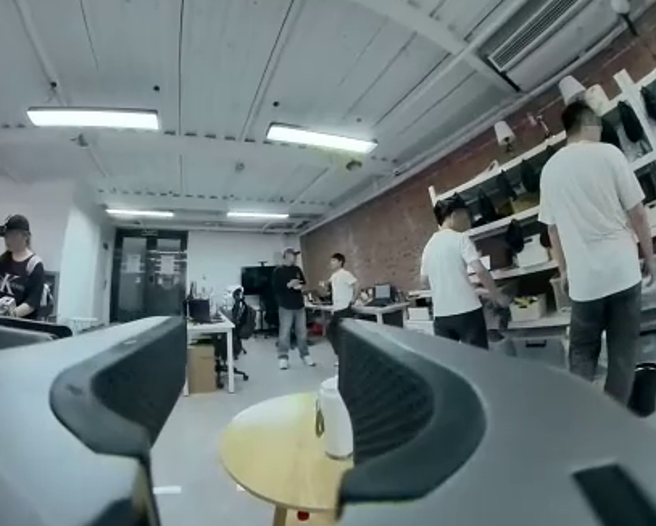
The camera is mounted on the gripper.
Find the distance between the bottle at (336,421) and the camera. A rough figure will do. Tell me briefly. About 0.6 m from the camera.
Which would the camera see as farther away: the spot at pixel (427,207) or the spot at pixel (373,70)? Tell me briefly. The spot at pixel (427,207), it's more distant.
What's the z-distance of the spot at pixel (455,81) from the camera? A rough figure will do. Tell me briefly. Maybe 2.1 m.
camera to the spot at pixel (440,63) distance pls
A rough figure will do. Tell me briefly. Looks like 1.9 m.
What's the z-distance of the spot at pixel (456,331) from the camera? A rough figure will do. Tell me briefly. That's 2.0 m.
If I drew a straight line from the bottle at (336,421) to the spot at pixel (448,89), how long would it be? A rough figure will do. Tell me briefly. 3.1 m or so.
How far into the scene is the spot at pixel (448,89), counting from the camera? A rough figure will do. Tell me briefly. Looks like 2.2 m.
